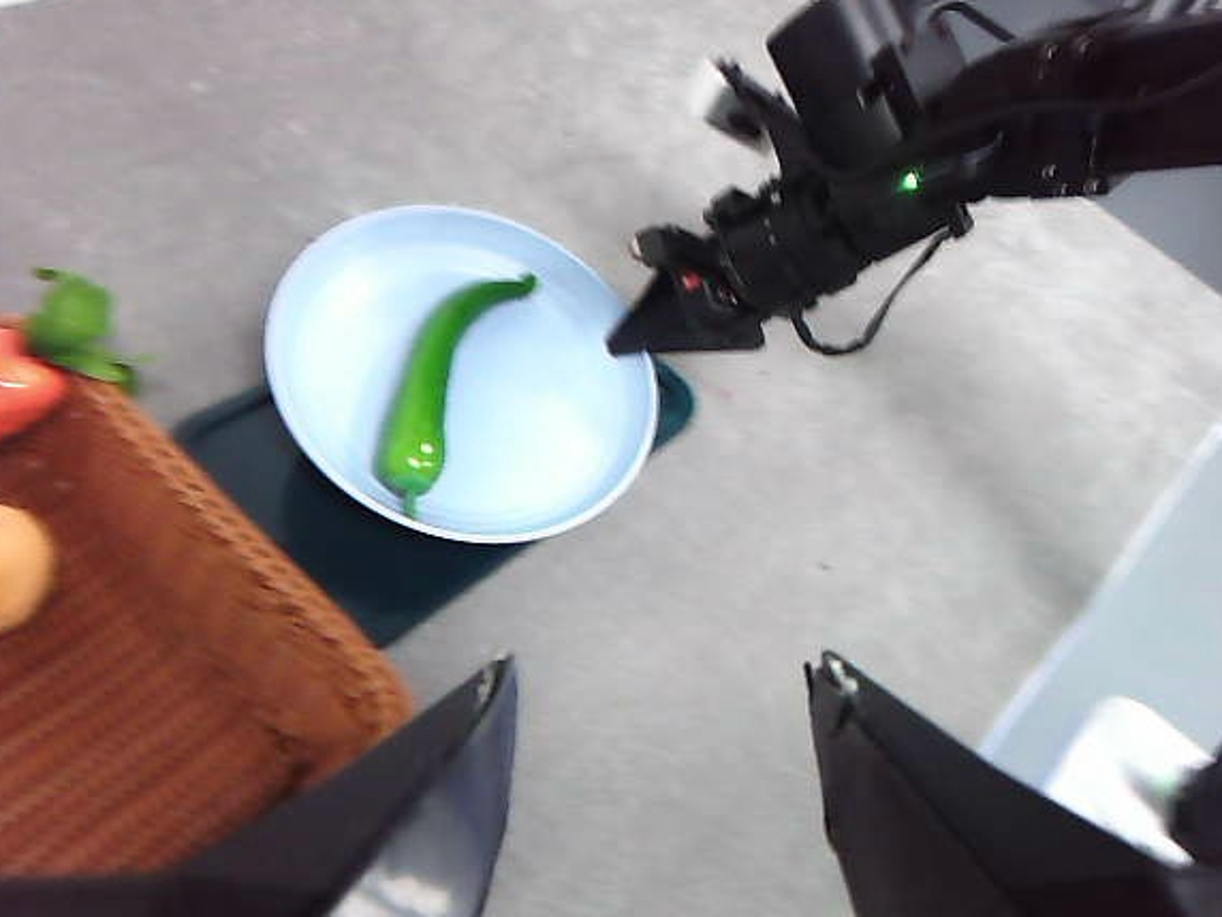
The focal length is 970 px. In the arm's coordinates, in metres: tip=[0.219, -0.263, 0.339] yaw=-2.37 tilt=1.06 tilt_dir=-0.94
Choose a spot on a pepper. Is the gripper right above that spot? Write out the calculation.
Pepper: pixel (436, 383)
Spot straight below the gripper: below the image
Offset right in the image ≈ -0.064 m
Offset up in the image ≈ 0.322 m
Image right, in the arm's axes = (cos(yaw), sin(yaw)) = (cos(-2.37), sin(-2.37)) = (-0.717, -0.697)
Image up, in the arm's axes = (-sin(yaw), cos(yaw)) = (0.697, -0.717)
Move = offset right · image right + offset up · image up = -0.064 · (-0.717, -0.697) + 0.322 · (0.697, -0.717) = (0.270, -0.186) m
New position = tip + move = (0.219, -0.263) + (0.270, -0.186) = (0.489, -0.449) m
Length of the move = √(0.270² + (-0.186)²) = 0.328 m
Lined up (within 0.02 m)? 0.328 ≥ 0.02, so no
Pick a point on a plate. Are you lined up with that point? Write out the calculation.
Plate: pixel (545, 426)
Spot straight below the gripper: below the image
Offset right in the image ≈ -0.001 m
Offset up in the image ≈ 0.323 m
Image right, in the arm's axes = (cos(yaw), sin(yaw)) = (cos(-2.37), sin(-2.37)) = (-0.717, -0.697)
Image up, in the arm's axes = (-sin(yaw), cos(yaw)) = (0.697, -0.717)
Move = offset right · image right + offset up · image up = -0.001 · (-0.717, -0.697) + 0.323 · (0.697, -0.717) = (0.226, -0.231) m
New position = tip + move = (0.219, -0.263) + (0.226, -0.231) = (0.445, -0.494) m
Length of the move = √(0.226² + (-0.231)²) = 0.323 m
Lined up (within 0.02 m)? 0.323 ≥ 0.02, so no
